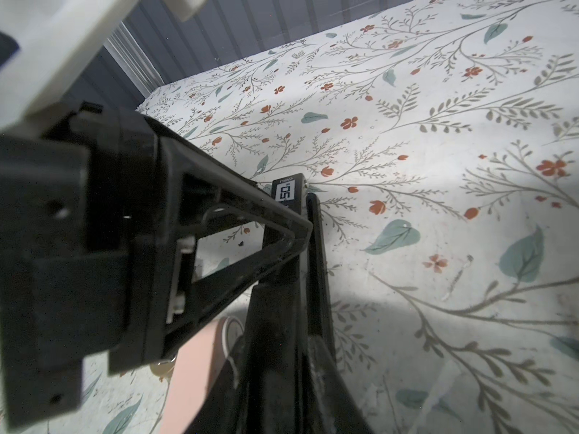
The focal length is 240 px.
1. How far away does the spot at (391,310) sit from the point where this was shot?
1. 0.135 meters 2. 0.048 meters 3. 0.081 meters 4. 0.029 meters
1.
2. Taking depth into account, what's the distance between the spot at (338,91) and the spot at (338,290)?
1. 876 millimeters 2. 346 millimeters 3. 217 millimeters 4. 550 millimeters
3.
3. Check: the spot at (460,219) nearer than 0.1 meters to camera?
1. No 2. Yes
1.
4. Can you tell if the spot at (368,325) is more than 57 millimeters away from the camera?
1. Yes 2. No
1.
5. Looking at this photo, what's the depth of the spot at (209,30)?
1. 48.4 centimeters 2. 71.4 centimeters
1.
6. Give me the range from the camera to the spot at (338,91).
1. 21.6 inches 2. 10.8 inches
2.
